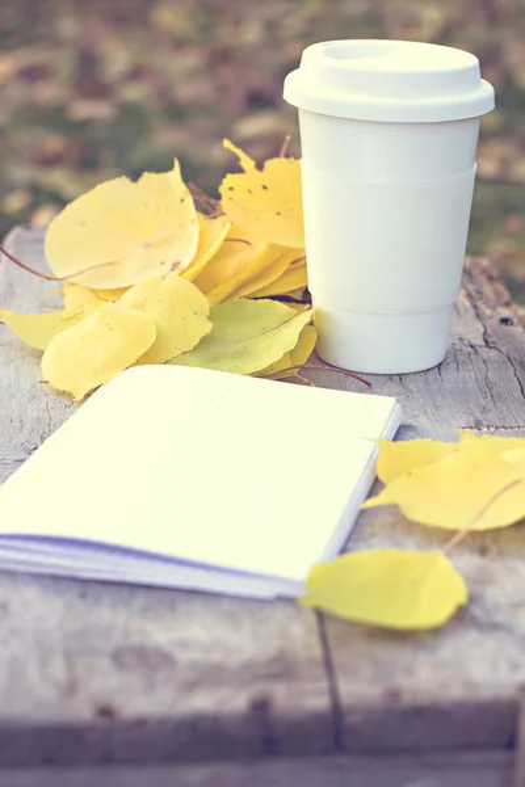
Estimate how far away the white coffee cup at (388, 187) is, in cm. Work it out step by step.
Edge pixels: (388, 40), (388, 375)
Actual span ≈ 15.4 cm
Span in the image = 375 - 40 = 335 px
Focal length ≈ 1790 px
Distance = focal length × actual span / span in the image = 1790 × 15.4 / 335 = 82.3 cm
